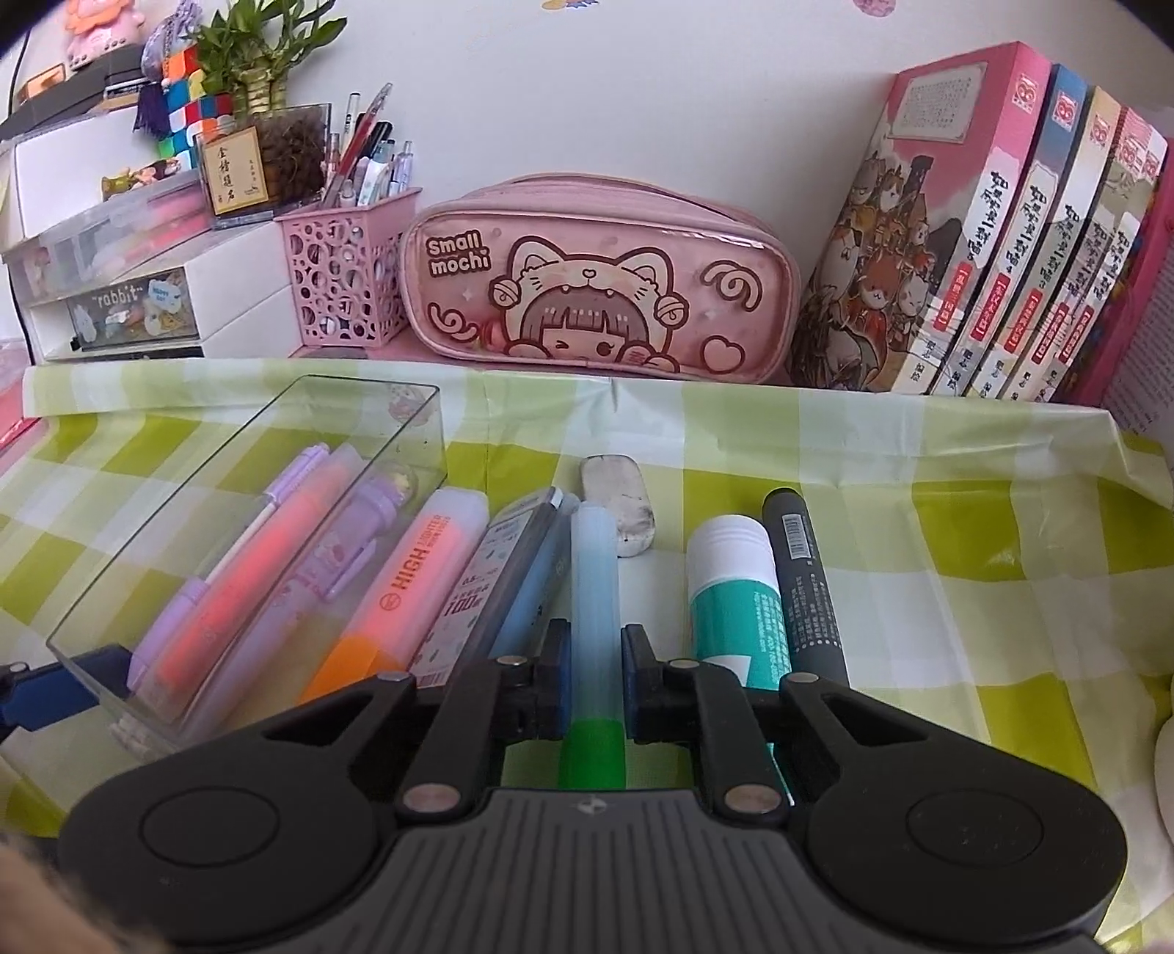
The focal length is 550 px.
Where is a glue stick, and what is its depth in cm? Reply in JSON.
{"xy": [738, 588], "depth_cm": 15.6}
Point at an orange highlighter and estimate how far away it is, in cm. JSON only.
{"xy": [412, 573], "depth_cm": 17.4}
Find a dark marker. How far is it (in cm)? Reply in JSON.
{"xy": [804, 580], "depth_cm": 17.3}
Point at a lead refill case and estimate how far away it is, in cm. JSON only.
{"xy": [500, 580], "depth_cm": 16.5}
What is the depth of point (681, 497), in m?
0.231
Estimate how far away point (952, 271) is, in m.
0.167
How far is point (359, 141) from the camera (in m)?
0.255
